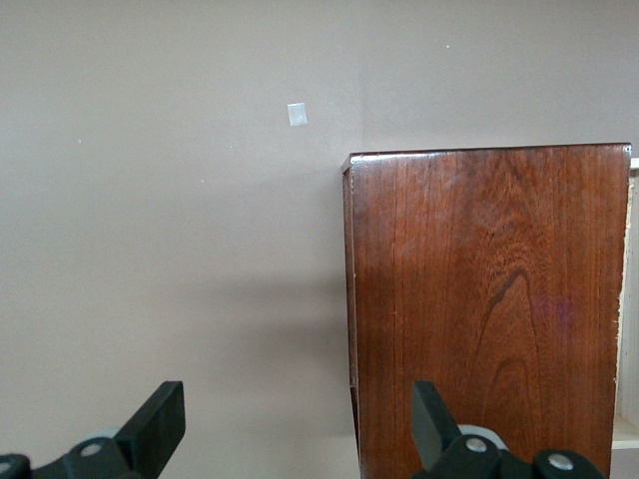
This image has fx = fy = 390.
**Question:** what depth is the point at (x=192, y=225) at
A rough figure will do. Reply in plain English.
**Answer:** It's 566 millimetres away.

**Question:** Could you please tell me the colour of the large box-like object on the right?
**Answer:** Reddish brown

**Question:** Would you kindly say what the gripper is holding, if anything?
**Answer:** The gripper does not appear to be holding anything.

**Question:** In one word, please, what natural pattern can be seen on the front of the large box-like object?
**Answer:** Woodgrain

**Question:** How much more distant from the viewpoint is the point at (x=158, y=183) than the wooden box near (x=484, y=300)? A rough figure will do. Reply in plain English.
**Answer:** by 189 millimetres

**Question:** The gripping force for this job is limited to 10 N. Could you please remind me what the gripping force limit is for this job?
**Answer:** The gripping force limit is 10 N.

